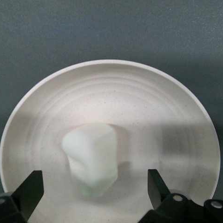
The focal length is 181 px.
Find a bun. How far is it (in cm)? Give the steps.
Pixel: (91, 161)
Edge pixels: (69, 168), (116, 152)
Size in pixels = sqrt((116 - 69)**2 + (168 - 152)**2) = 50 px
Actual size ~ 5.1 cm
Depth = focal length * actual size / size in pixels = 181 * 5.1 / 50 = 18.5 cm
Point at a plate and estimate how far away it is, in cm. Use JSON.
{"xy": [40, 116], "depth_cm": 16.8}
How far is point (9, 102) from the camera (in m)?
0.175
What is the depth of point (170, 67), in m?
0.166
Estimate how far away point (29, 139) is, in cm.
17.0
